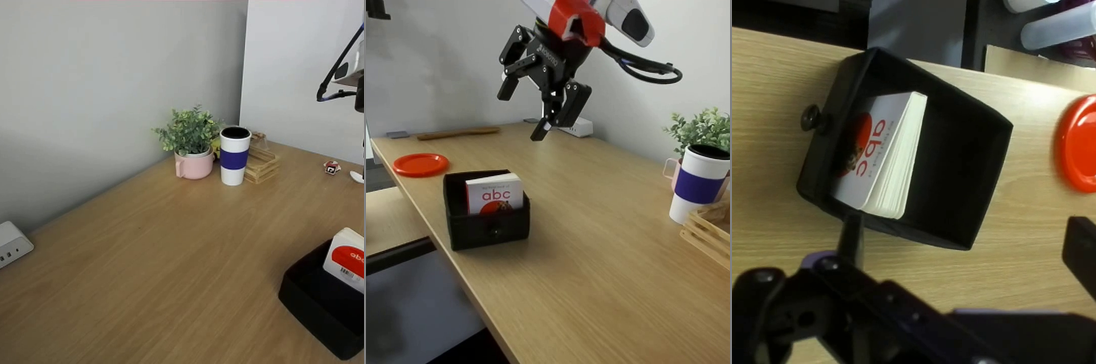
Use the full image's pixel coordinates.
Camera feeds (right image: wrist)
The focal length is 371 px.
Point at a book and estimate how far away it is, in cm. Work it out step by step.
Pixel: (884, 157)
Edge pixels: (865, 212), (889, 94)
Size in pixels = √((889 - 865)² + (212 - 94)²) = 120 px
Real size ≈ 9.2 cm
Depth = focal length × real size / size in pixels = 371 × 9.2 / 120 = 28.4 cm
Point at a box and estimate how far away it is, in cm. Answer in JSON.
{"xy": [963, 166], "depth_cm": 40.6}
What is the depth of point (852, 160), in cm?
29.8
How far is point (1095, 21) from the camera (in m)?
0.535
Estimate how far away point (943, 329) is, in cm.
8.0
